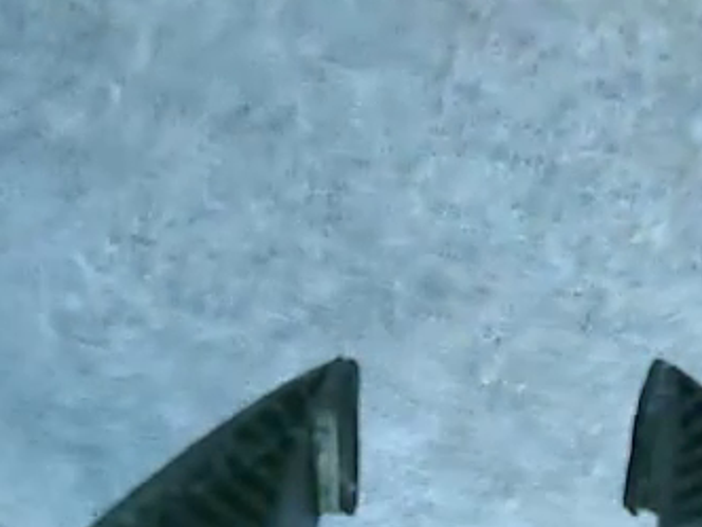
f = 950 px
How far back from the lens is point (43, 487), in cm? Digits only.
26.2
Which is farther out, point (622, 39) or point (447, 447)?
point (447, 447)
I'm wondering how far point (43, 487) is from point (447, 447). Measure in cm. Digits only.
10.7
